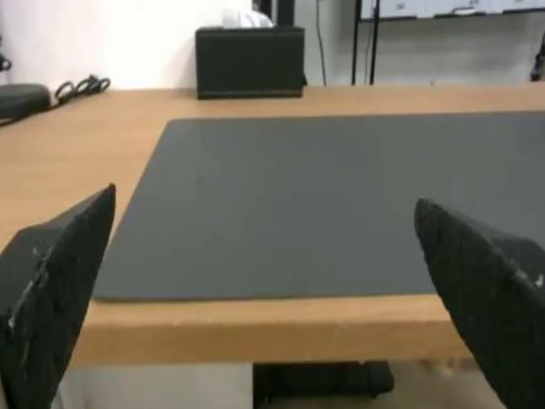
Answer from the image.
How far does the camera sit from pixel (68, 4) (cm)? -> The z-distance from the camera to pixel (68, 4) is 78.3 cm.
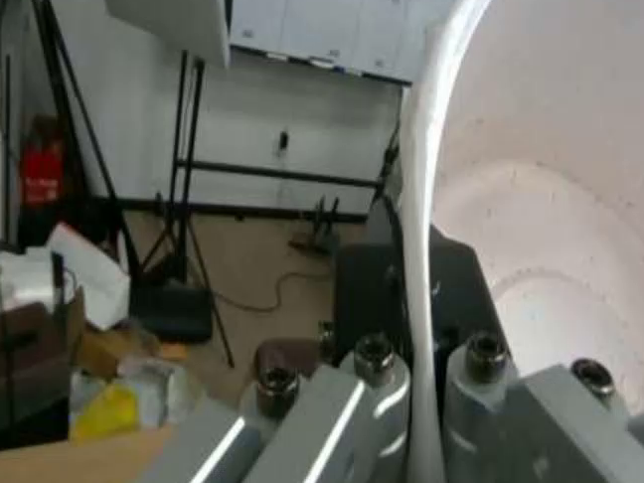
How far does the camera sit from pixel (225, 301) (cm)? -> The z-distance from the camera to pixel (225, 301) is 247.3 cm.
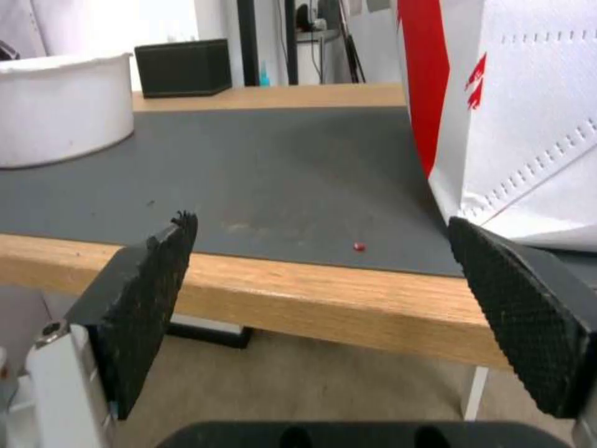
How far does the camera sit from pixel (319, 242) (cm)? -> The z-distance from the camera to pixel (319, 242) is 25.0 cm.
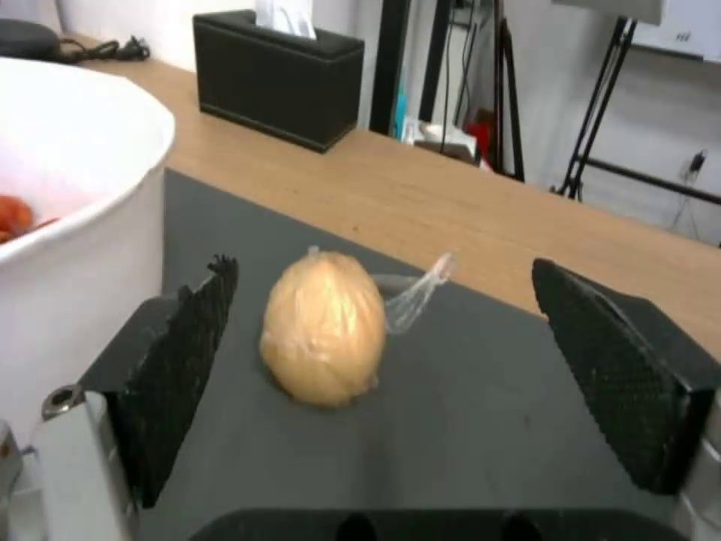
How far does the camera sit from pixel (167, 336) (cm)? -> The z-distance from the camera to pixel (167, 336) is 8.5 cm.
